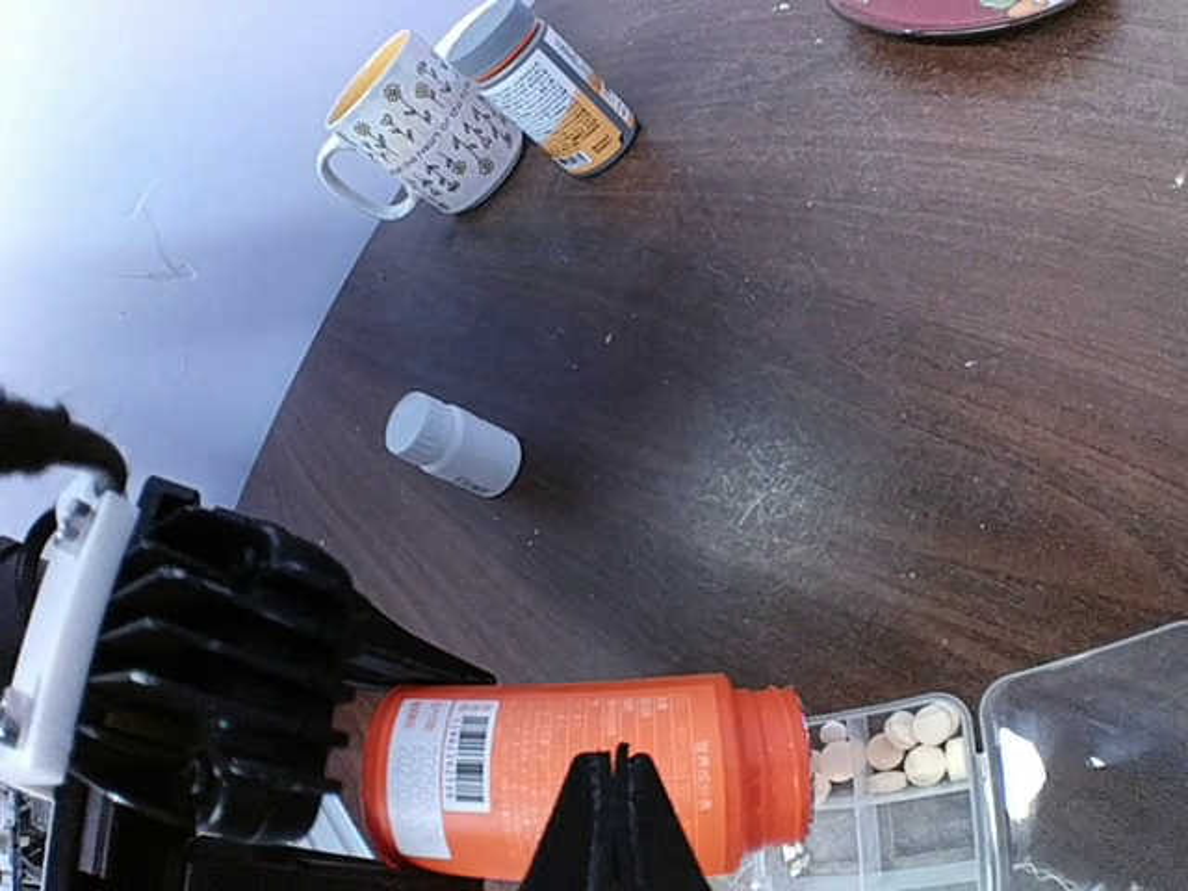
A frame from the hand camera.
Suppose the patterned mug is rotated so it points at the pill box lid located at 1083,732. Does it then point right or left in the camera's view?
right
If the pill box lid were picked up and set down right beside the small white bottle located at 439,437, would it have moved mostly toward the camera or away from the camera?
away from the camera
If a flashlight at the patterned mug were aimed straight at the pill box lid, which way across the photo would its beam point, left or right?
right
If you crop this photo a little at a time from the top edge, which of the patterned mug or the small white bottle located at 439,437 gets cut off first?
the patterned mug
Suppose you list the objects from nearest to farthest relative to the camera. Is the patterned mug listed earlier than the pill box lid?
no
